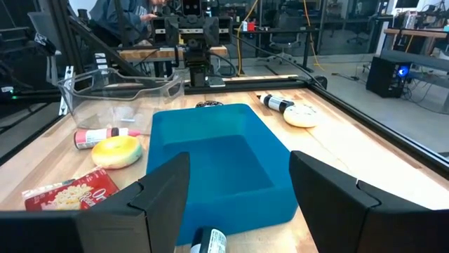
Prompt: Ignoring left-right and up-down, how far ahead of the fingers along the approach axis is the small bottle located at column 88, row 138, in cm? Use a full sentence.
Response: Only counting the approach direction, the small bottle located at column 88, row 138 is forward of the fingertip plane by 30.0 cm.

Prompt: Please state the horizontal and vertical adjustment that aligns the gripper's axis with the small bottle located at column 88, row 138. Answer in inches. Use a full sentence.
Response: To line the gripper up with the small bottle located at column 88, row 138 in its own frame, it should move 10.6 in left and 4.8 in down.

